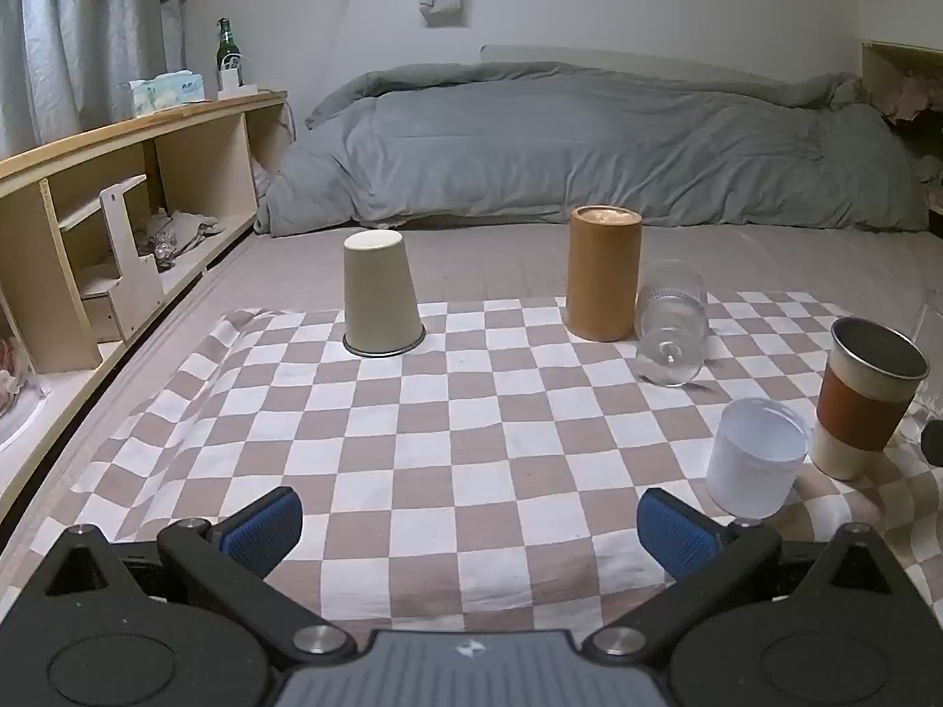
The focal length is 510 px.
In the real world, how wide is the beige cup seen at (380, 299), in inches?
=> Around 2.7 inches
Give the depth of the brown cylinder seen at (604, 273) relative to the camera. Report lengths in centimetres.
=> Around 45.6 centimetres
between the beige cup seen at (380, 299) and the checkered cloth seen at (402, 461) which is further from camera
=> The beige cup
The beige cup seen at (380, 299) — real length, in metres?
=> Around 0.123 metres
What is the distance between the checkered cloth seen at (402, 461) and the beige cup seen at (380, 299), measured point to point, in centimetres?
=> Around 17.3 centimetres
